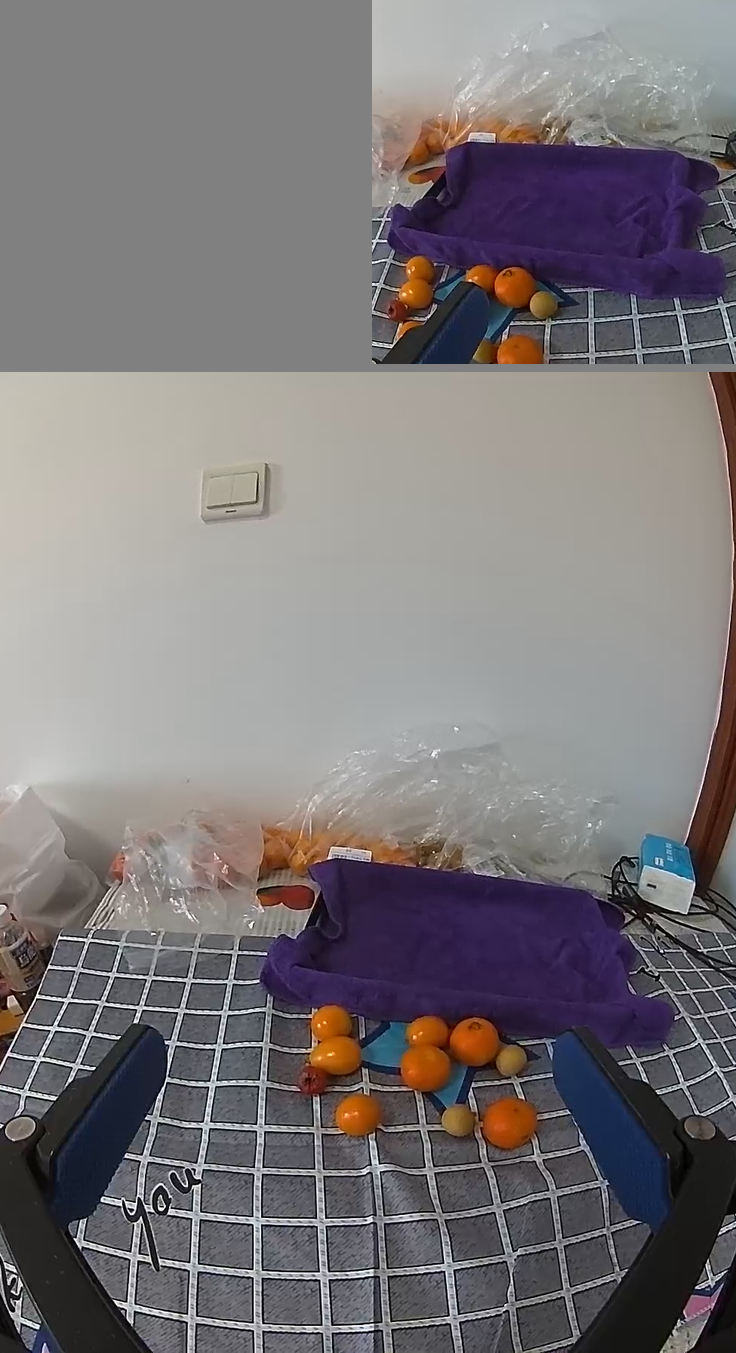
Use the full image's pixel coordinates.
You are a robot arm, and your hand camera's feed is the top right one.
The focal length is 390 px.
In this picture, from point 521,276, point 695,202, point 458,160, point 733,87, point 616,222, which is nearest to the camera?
point 521,276

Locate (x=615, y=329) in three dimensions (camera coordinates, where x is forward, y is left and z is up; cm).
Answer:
(34.9, -5.2, -13.9)

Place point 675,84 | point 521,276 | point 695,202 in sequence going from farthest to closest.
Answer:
1. point 675,84
2. point 695,202
3. point 521,276

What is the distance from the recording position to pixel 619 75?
0.58 meters

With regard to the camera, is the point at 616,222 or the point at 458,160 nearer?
the point at 616,222

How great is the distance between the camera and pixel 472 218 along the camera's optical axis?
51.2cm

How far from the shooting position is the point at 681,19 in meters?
0.58

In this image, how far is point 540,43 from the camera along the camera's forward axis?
0.63 m

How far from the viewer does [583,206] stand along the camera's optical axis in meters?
0.50

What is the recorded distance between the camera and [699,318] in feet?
1.11

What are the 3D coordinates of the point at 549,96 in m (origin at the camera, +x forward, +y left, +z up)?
(0.640, 0.010, 0.140)

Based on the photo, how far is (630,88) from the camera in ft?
1.93

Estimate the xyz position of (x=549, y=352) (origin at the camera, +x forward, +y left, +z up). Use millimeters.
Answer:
(342, 10, -157)

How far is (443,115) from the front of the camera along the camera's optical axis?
66.0cm

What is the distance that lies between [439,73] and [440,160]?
161mm

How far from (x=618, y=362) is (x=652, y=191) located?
0.24m

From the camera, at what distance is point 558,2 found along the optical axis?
596mm

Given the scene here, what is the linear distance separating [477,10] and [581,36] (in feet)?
0.61

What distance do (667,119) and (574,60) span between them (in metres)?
0.18

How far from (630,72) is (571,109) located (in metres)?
0.11

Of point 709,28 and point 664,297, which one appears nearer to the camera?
point 664,297

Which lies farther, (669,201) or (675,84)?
(675,84)

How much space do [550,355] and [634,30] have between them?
504 millimetres
